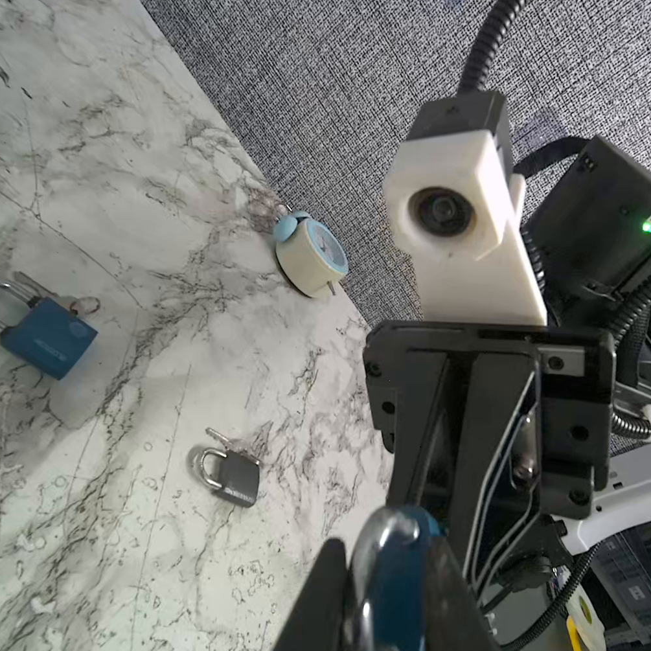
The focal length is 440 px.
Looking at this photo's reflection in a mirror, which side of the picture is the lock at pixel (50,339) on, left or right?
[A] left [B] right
[B]

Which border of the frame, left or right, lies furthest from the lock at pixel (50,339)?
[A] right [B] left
[A]

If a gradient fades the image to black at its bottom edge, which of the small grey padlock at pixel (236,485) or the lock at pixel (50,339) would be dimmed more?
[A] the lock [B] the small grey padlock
[B]

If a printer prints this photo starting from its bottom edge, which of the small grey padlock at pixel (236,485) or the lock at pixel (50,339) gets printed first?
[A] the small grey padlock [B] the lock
[A]

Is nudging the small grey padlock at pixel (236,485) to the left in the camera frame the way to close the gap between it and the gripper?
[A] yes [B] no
[B]

